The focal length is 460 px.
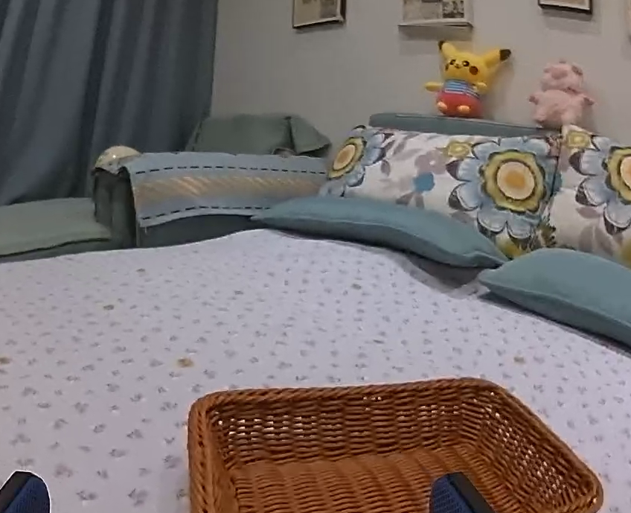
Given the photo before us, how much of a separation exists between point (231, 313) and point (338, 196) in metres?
0.645

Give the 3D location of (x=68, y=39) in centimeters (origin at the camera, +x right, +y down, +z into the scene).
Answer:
(-115.5, -115.2, 188.8)

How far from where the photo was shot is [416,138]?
131.3 centimetres

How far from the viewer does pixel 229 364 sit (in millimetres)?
529

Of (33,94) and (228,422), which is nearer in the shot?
(228,422)

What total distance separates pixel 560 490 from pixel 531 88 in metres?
1.316

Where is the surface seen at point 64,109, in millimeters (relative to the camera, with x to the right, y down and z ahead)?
(-1192, -784, 1966)

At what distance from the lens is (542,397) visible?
1.774ft

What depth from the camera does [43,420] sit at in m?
0.354

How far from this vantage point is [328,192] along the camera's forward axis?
1.438 metres

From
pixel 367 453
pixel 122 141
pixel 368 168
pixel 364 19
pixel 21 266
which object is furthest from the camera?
pixel 122 141

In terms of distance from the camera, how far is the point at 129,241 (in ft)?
4.023

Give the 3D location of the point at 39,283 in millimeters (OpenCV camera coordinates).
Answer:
(-501, 33, 737)

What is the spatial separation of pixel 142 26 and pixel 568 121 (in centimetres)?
204.2

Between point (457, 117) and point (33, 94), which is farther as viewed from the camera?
point (33, 94)

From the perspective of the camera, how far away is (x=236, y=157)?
4.546ft

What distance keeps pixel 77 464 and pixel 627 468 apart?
1.806ft

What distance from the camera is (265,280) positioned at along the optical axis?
34.56 inches

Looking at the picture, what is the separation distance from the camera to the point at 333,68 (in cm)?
185.4

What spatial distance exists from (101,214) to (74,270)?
63.2cm

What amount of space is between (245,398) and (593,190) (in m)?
0.953

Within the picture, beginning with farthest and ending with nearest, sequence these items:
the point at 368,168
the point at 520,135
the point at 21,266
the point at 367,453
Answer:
the point at 368,168 → the point at 520,135 → the point at 21,266 → the point at 367,453
